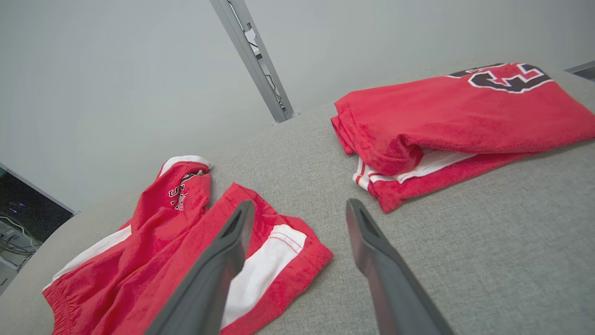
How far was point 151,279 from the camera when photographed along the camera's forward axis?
0.240 meters

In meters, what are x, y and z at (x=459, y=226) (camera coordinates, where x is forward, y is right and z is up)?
(0.171, 0.124, -0.031)

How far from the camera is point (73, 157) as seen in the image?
73.7 cm

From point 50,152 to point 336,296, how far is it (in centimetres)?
101.2

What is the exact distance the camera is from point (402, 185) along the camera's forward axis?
0.204 m

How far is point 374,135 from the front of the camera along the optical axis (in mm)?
217

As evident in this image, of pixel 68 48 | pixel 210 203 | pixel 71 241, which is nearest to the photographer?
pixel 210 203

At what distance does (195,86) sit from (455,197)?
2.312 ft

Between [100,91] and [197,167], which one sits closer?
[197,167]

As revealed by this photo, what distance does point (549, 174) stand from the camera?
0.168 meters

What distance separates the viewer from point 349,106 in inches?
11.23

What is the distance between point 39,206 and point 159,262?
5.538 feet

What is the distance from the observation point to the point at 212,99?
690mm

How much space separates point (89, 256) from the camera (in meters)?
0.301

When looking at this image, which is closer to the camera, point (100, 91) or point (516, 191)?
point (516, 191)

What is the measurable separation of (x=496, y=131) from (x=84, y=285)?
0.462 meters

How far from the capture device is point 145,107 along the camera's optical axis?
677 millimetres

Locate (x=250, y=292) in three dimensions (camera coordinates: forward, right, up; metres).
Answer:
(0.187, -0.038, -0.088)

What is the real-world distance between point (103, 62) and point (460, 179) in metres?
0.827

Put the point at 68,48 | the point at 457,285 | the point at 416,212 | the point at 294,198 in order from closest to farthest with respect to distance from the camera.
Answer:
the point at 457,285 < the point at 416,212 < the point at 294,198 < the point at 68,48

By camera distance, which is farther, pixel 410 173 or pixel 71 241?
pixel 71 241

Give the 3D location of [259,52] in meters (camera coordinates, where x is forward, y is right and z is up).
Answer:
(0.627, -0.104, 0.371)

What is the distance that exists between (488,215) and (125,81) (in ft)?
2.735
